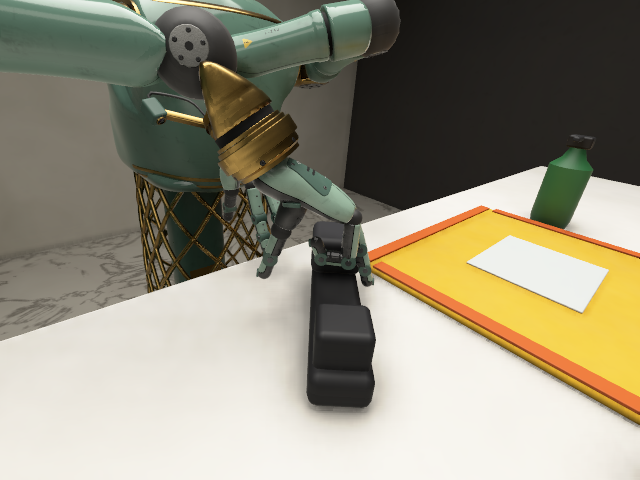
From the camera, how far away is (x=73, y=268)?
5.546 feet

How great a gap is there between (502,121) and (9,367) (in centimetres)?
249.3

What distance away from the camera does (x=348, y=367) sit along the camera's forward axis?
22.9 centimetres

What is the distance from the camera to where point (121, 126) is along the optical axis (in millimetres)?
554

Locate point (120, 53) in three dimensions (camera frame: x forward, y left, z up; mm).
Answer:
(198, 120, 112)

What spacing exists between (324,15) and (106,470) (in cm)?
45.9

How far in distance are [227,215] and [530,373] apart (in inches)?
14.48

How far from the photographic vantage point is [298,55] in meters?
0.394

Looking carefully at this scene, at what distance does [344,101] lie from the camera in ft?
9.493

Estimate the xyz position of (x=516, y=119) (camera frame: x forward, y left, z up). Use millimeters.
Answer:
(2055, -1229, 754)

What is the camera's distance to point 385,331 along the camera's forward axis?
31.4cm

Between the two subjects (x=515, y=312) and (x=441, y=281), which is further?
(x=441, y=281)

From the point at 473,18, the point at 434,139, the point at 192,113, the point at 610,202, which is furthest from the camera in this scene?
the point at 434,139

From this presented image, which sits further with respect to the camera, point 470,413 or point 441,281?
point 441,281

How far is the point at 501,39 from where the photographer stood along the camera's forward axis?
2.010 m

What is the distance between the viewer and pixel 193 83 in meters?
0.213

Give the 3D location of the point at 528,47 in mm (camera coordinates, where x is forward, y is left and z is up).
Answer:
(1921, -1220, 1126)

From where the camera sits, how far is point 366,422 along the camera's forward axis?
229mm

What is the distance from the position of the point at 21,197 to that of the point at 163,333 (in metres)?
1.979

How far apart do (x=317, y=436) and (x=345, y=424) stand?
0.84 inches

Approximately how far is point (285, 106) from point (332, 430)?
101.43 inches

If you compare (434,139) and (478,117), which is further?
(434,139)

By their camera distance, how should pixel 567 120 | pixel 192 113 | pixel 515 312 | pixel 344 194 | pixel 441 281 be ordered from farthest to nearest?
pixel 567 120 > pixel 192 113 > pixel 441 281 > pixel 515 312 > pixel 344 194
